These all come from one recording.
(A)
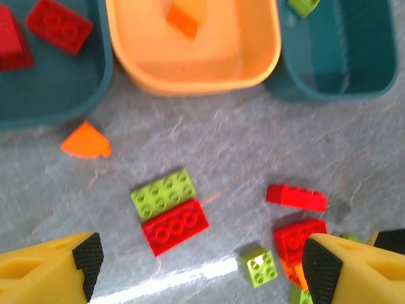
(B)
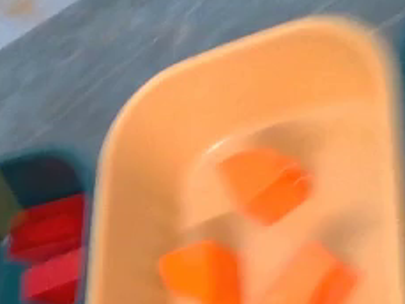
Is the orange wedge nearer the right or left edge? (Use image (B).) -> right
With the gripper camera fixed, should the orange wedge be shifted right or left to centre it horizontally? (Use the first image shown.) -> right
